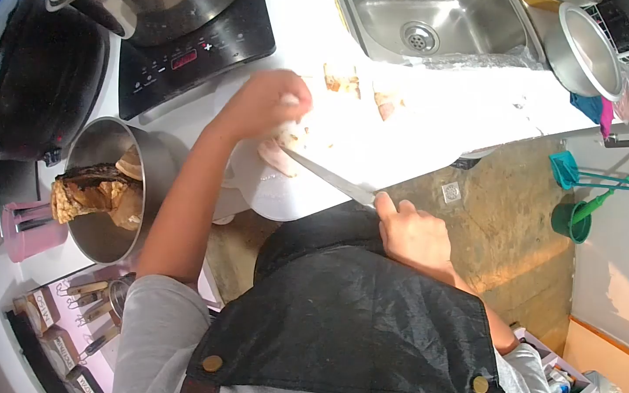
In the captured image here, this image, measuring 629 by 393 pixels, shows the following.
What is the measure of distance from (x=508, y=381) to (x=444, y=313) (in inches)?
3.63

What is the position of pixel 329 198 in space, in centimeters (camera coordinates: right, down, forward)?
(2.2, 0.3, 39.4)

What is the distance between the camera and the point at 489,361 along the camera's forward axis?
0.150m

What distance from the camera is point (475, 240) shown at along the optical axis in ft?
3.988

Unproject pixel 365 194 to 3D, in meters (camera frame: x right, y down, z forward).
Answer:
(0.064, -0.003, 0.336)

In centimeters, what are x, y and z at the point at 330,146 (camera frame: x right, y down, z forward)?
(2.3, -7.4, 38.8)

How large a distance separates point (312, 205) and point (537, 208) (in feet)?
4.979

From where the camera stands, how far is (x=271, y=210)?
394mm

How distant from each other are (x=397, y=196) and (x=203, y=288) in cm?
105.0

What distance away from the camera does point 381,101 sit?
378mm

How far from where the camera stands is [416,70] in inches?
14.89

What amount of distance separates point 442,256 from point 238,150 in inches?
12.42

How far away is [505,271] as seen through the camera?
3.965 feet

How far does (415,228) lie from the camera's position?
28.6 centimetres

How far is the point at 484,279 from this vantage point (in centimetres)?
122.4

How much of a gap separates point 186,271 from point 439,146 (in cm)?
39.3

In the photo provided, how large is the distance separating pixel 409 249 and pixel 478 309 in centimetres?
10.3

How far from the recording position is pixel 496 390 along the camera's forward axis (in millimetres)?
126

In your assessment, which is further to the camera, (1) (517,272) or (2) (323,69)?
(1) (517,272)
